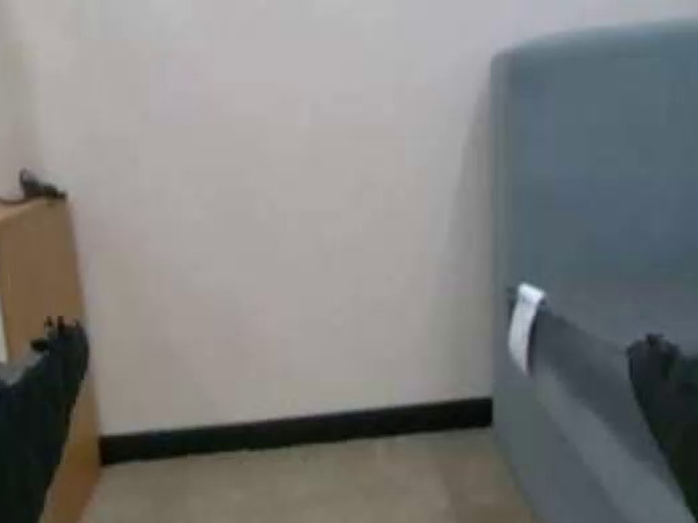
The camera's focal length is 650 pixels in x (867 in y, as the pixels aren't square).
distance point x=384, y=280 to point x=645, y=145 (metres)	0.49
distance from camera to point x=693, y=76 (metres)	1.14
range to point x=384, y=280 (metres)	1.31
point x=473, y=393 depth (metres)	1.35
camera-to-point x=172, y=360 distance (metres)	1.29
